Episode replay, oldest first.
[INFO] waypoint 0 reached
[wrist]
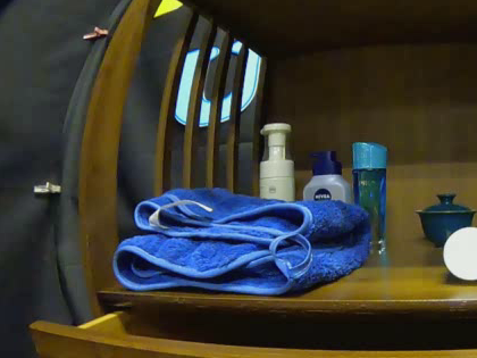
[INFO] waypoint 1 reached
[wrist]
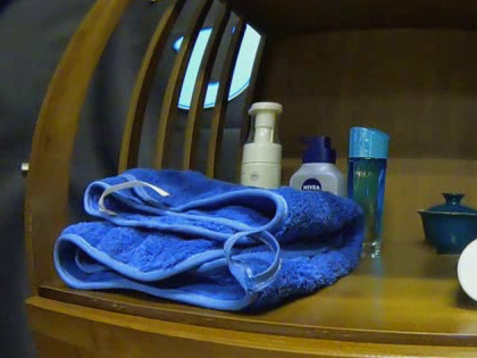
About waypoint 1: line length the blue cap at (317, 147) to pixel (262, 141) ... 6 centimeters.
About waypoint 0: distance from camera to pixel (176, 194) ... 34 centimeters.
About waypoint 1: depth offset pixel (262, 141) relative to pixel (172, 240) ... 21 centimeters.
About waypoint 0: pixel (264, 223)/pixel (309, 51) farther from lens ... Pixel (309, 51).
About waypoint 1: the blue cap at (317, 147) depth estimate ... 40 centimeters.
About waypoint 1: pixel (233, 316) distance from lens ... 16 centimeters.
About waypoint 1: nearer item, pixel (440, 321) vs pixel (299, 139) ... Pixel (440, 321).
